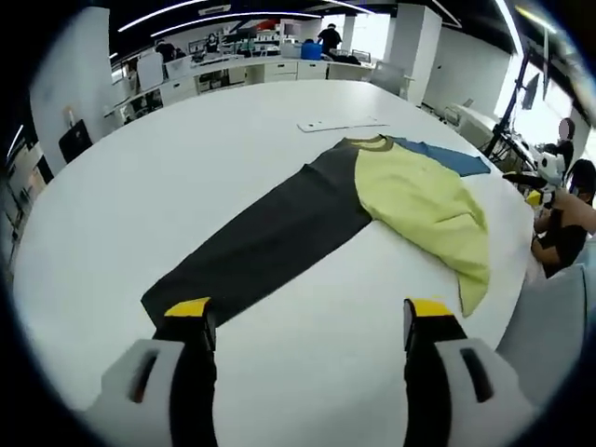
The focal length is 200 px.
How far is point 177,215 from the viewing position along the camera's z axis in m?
0.247

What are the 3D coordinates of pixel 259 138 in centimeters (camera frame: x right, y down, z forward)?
(-10.5, -17.3, 39.4)

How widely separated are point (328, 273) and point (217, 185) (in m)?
0.218

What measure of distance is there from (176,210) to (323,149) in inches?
11.52

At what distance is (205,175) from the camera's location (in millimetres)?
307

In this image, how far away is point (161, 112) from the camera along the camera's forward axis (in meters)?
0.576

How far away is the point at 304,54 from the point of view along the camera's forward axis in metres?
1.833

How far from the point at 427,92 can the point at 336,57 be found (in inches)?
119.75

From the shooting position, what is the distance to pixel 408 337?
0.079 metres

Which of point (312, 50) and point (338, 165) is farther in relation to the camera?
point (312, 50)

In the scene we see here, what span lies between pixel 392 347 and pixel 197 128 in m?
0.602

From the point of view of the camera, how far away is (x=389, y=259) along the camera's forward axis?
229 mm

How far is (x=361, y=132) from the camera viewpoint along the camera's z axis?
451 mm

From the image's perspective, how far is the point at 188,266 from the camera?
199mm

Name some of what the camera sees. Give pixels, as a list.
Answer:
- white table [140, 158]

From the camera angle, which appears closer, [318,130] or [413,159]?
[413,159]

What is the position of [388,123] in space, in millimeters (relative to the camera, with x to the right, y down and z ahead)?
(254, -296, 526)

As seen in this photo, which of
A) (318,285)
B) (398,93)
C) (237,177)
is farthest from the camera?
(398,93)
